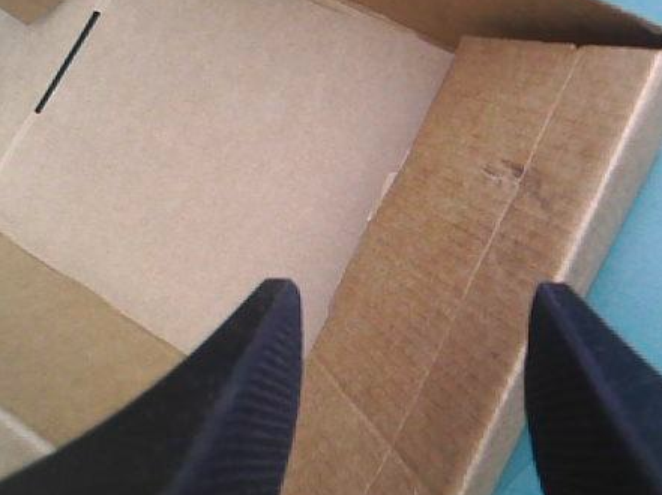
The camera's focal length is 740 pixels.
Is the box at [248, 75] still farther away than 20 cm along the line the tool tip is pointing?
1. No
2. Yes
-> 2
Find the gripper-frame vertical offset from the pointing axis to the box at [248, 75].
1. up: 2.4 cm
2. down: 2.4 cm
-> 2
